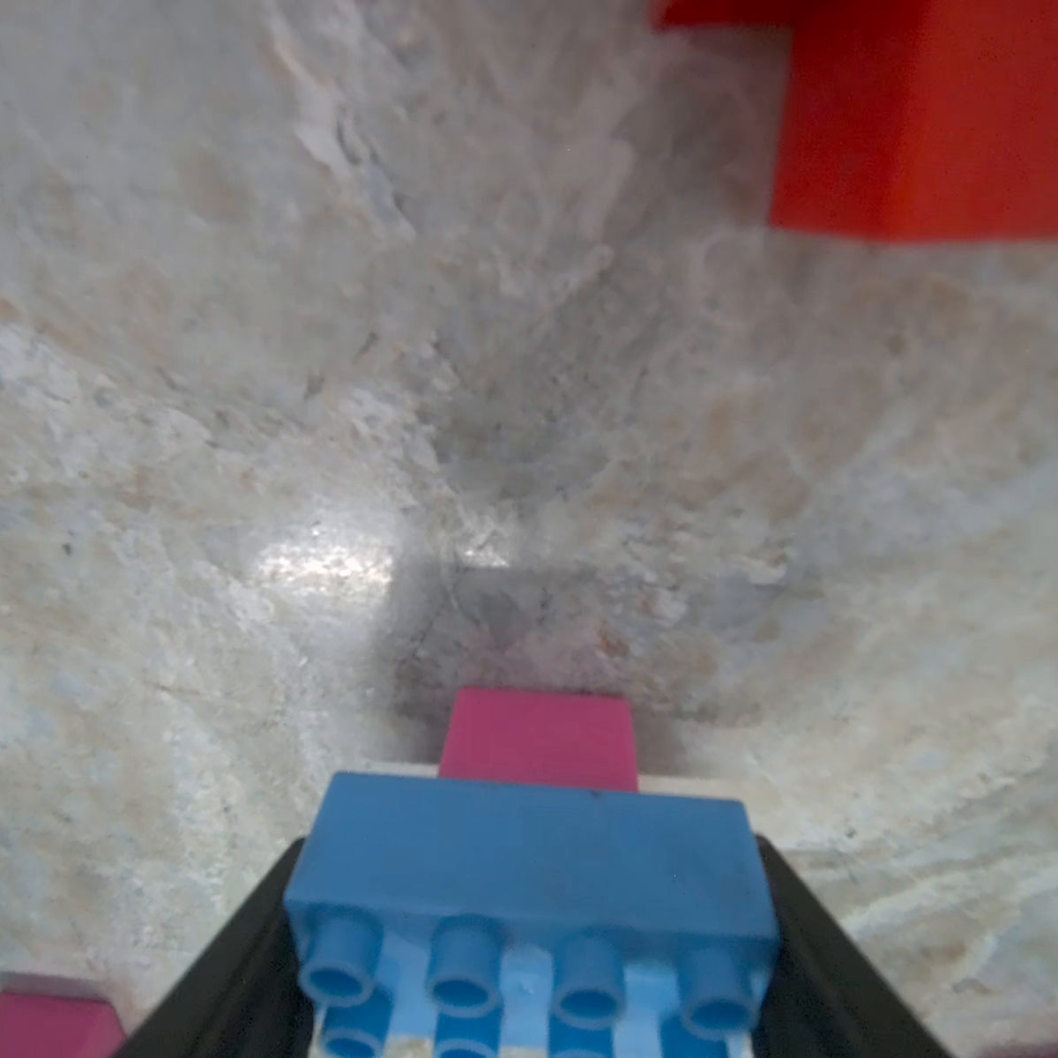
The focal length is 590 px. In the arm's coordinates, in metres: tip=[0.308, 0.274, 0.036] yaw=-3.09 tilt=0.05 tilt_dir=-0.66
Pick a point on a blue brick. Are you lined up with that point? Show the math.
Blue brick: at (520, 834)
Going straight down, the gripper lands at: (551, 753)
Gap right in the image ~ -0.003 m
Gap up in the image ~ 0.020 m, ignoring height (the point only appears below the landing spot because of the viewpoint)
Image right, in the arm's axes = (cos(yaw), sin(yaw)) = (cos(-3.09), sin(-3.09)) = (-0.999, -0.052)
Image up, in the arm's axes = (-sin(yaw), cos(yaw)) = (0.052, -0.999)
Move = gap right * image right + gap up * image up = -0.003 * (-0.999, -0.052) + 0.020 * (0.052, -0.999) = (0.004, -0.020) m
New position = tip + move = (0.308, 0.274) + (0.004, -0.020) = (0.312, 0.254) m
Distance to move = sqrt(0.004**2 + (-0.020)**2) = 0.02040 m
Lined up (within 0.02 m)? 0.02040 >= 0.02, so no
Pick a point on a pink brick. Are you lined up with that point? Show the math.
Pink brick: at (539, 738)
Going straight down, the gripper lands at: (551, 753)
Gap right in the image ~ -0.002 m
Gap up in the image ~ 0.013 m
Image right, in the arm's axes = (cos(yaw), sin(yaw)) = (cos(-3.09), sin(-3.09)) = (-0.999, -0.052)
Image up, in the arm's axes = (-sin(yaw), cos(yaw)) = (0.052, -0.999)
Move = gap right * image right + gap up * image up = -0.002 * (-0.999, -0.052) + 0.013 * (0.052, -0.999) = (0.003, -0.013) m
New position = tip + move = (0.308, 0.274) + (0.003, -0.013) = (0.311, 0.261) m
Distance to move = sqrt(0.003**2 + (-0.013)**2) = 0.013 m
Lined up (within 0.02 m)? 0.013 < 0.02, so yes
